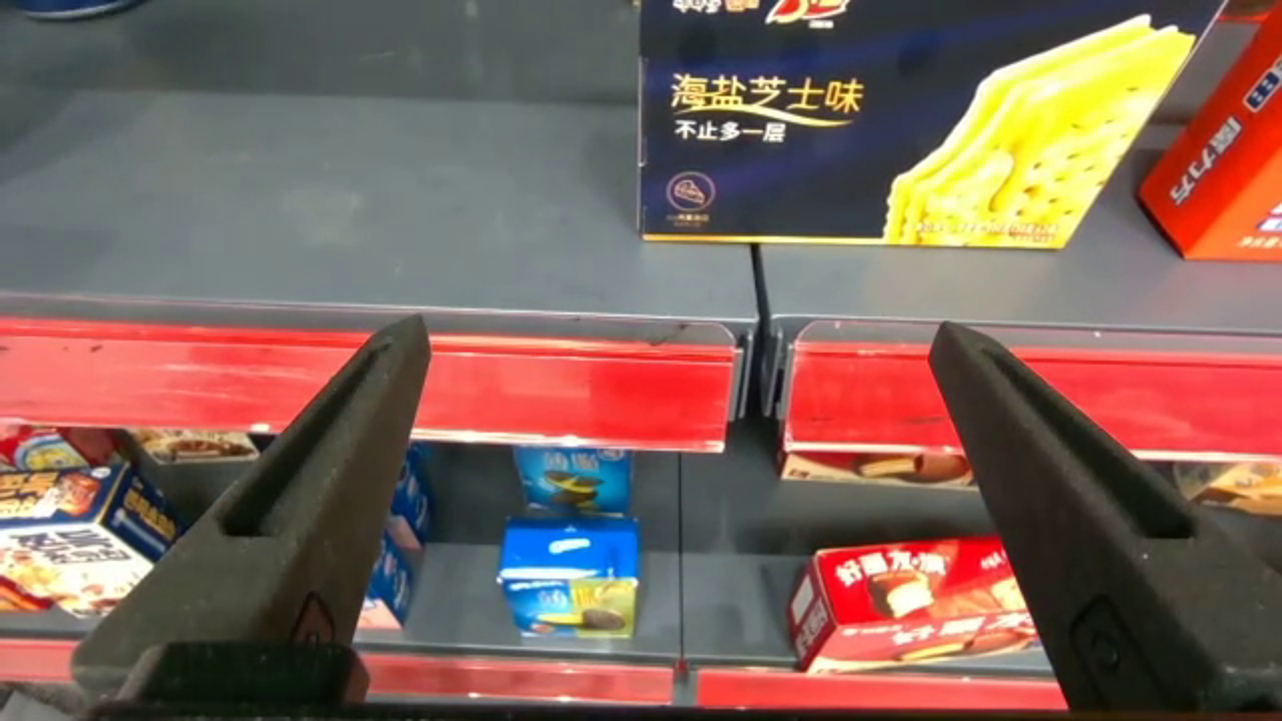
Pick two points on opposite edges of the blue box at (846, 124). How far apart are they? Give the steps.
True span ≈ 15.9 cm
Endpoints: (639, 124), (1144, 124)
Span in pixels = 1144 - 639 = 505 px
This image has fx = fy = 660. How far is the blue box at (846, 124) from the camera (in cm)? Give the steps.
Depth = focal length · true span / span in pixels = 660 · 15.9 / 505 = 20.8 cm
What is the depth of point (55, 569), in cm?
47.9
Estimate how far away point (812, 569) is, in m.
0.483
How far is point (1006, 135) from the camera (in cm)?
21.1
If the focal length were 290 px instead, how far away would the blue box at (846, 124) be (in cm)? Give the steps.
Depth = focal length · true span / span in pixels = 290 · 15.9 / 505 = 9.1 cm
